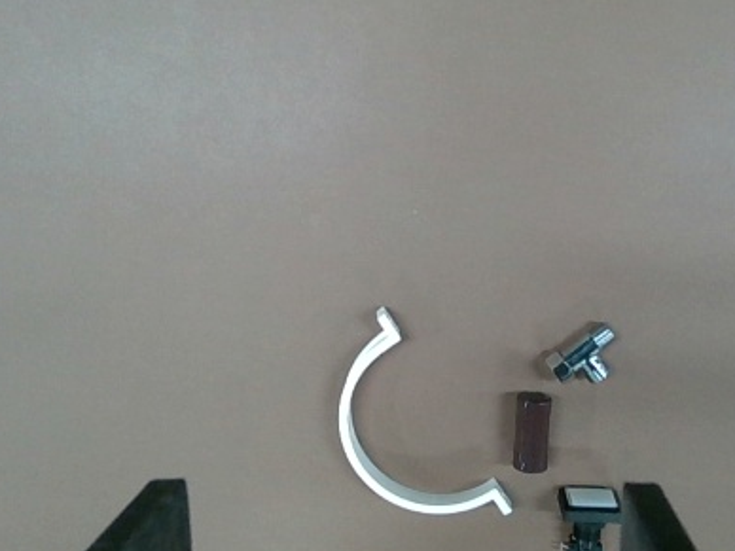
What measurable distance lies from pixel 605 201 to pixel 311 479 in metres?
0.339

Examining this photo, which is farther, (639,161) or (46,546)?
(46,546)

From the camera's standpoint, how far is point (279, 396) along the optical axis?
628mm

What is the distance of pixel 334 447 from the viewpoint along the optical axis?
63.1 centimetres

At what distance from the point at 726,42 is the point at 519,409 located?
34.2 cm

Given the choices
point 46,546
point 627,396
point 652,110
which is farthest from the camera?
point 46,546

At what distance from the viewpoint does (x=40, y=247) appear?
62.4cm

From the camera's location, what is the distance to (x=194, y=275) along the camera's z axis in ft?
2.027

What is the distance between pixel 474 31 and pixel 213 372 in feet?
1.149

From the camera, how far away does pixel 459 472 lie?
2.052ft

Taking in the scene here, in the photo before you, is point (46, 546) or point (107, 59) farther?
point (46, 546)

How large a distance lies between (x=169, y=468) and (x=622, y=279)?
411 mm

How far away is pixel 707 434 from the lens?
0.604 m

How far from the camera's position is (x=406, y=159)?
589mm

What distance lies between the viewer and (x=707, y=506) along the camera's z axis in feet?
2.012

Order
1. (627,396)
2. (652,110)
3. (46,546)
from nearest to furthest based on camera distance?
(652,110), (627,396), (46,546)

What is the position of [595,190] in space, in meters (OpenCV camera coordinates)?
(0.186, -0.070, 0.581)

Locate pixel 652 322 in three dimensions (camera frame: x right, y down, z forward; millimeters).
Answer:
(238, 40, 593)

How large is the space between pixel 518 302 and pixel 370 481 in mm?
191

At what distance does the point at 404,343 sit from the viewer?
24.10 inches

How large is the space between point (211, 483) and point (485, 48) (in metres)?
0.427

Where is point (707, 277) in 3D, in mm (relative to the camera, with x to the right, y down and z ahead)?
(283, 2, 584)

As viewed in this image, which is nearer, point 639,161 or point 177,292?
point 639,161
